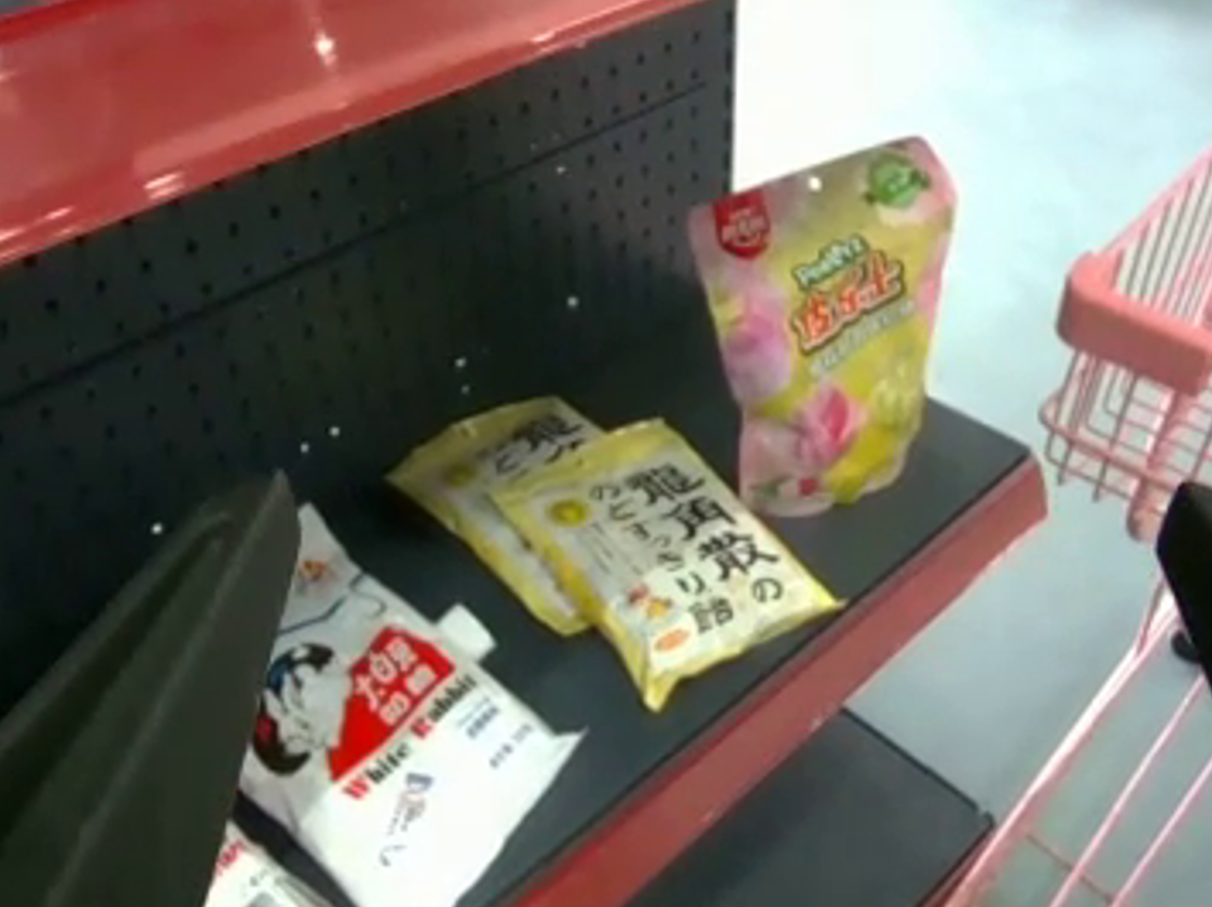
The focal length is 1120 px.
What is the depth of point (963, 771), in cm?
108.6
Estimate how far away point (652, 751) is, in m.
0.576
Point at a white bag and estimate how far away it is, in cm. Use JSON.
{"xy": [405, 758], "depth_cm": 53.5}
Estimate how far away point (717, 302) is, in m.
0.597
